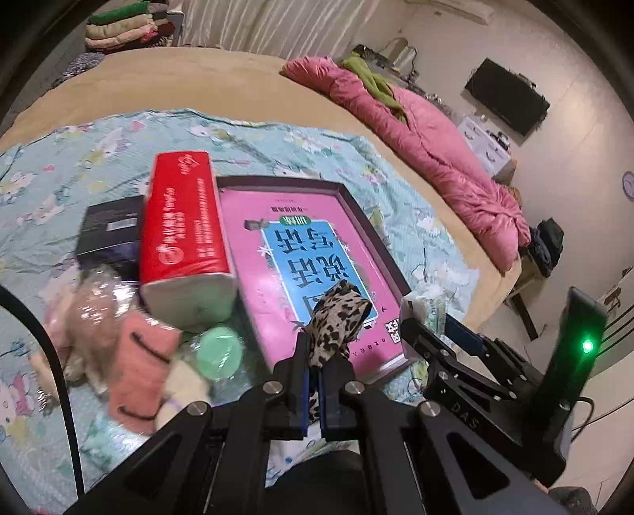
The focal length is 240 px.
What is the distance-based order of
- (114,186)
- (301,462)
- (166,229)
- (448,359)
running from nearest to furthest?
(448,359) → (166,229) → (301,462) → (114,186)

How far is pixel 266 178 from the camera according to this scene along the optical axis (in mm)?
332

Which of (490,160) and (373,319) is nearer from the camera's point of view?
(373,319)

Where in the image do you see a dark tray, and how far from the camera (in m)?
[360, 216], 0.387 m

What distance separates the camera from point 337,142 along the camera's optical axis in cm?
58.7

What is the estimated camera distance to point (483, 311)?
0.481 m

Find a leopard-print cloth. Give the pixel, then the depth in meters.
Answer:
[337,321], 0.114 meters

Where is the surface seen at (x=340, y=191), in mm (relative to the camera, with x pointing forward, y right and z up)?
(412, 46, 152)

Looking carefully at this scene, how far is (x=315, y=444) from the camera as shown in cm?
19.4

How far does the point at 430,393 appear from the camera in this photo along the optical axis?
0.401 feet

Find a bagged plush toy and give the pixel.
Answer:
(95, 313)

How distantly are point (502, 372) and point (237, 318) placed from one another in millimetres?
257

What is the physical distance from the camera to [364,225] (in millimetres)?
383

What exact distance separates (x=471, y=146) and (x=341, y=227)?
2.013 metres

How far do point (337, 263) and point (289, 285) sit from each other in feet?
0.276

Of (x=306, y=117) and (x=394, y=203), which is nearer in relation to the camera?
(x=394, y=203)

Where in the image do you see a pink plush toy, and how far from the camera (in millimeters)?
(139, 369), 127 millimeters

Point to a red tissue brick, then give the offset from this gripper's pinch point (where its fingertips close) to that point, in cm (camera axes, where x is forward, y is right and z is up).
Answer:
(182,230), offset (4.1, -10.5, 7.2)

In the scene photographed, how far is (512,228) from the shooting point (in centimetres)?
60.5

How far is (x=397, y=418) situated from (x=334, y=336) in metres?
0.052

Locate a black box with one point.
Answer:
(107,234)

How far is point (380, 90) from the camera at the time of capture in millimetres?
876

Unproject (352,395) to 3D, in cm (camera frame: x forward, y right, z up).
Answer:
(7.4, 1.3, -4.0)
